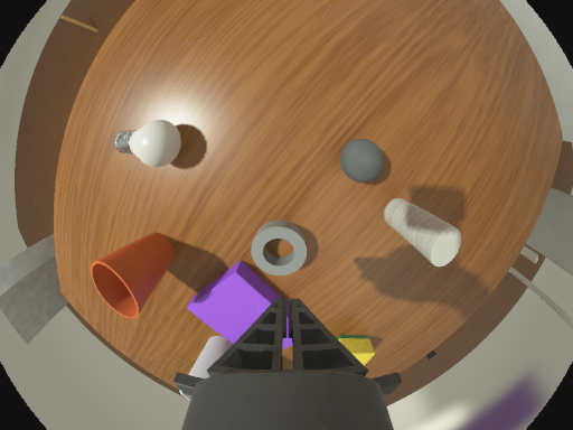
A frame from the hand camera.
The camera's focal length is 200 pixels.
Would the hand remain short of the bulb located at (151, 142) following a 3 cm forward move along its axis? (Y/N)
Y
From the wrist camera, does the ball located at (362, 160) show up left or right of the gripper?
right
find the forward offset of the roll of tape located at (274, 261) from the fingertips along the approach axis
9.3 cm
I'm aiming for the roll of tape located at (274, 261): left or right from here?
left
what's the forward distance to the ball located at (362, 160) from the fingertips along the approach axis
6.3 cm
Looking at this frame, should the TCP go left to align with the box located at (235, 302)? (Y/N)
Y
